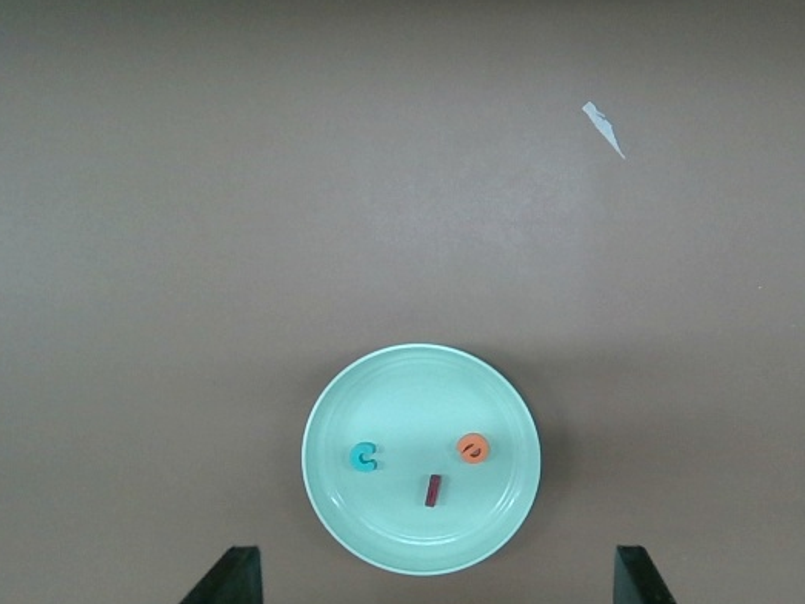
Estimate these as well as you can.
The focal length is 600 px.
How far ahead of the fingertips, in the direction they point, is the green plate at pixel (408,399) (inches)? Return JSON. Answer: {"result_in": 13.5}
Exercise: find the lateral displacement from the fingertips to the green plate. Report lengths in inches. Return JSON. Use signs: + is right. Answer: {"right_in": -1.9}
